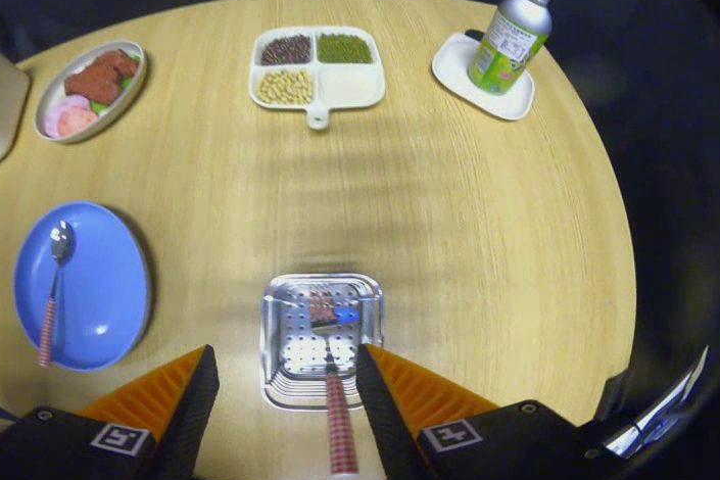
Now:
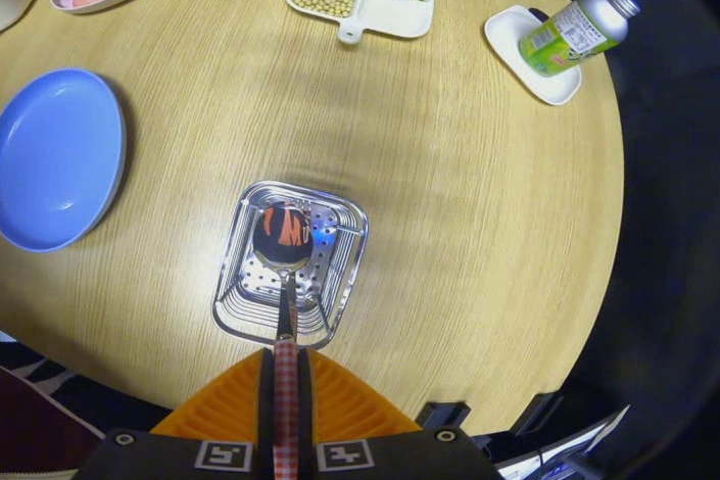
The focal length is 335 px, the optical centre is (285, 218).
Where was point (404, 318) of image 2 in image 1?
[451, 360]
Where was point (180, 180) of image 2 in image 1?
[207, 288]
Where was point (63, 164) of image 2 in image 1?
[94, 290]
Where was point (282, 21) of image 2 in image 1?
[255, 122]
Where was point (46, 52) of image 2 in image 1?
[47, 184]
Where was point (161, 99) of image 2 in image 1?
[169, 217]
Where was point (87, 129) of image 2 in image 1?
[108, 254]
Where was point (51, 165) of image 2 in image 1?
[82, 292]
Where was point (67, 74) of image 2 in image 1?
[74, 207]
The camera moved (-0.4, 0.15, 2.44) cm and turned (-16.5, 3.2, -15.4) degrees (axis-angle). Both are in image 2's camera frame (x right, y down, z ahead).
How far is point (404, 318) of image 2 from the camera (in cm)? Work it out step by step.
Match in image 1: (451, 360)
Lens distortion: too large to triangulate
Depth by eye ≈ 27.0 cm
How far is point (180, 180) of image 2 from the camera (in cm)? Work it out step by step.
Match in image 1: (207, 288)
Lens distortion: too large to triangulate
Depth by eye ≈ 28.2 cm
